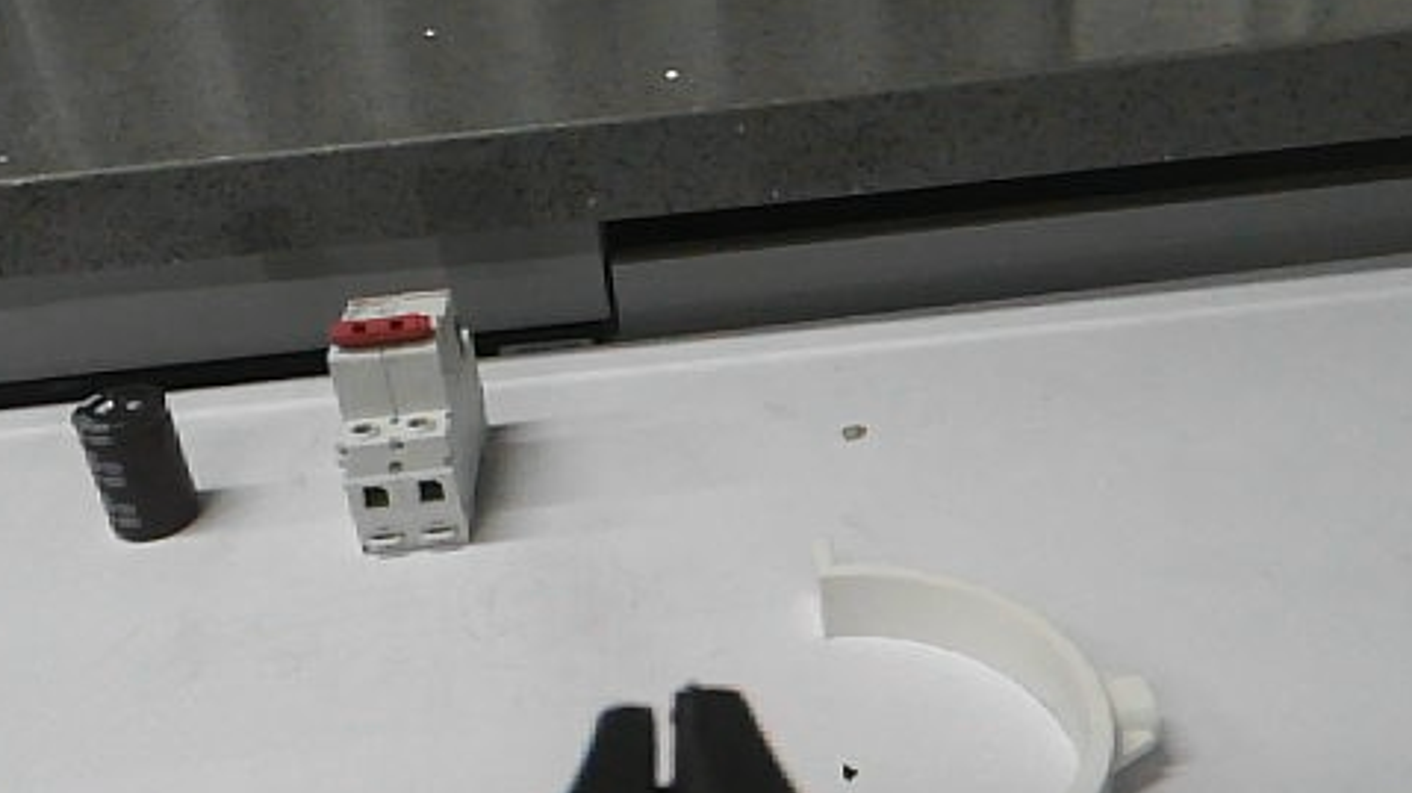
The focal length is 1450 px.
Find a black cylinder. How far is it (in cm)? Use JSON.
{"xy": [122, 425], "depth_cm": 47.6}
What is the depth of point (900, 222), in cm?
57.2
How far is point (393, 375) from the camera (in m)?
0.457
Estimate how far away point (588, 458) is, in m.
0.513
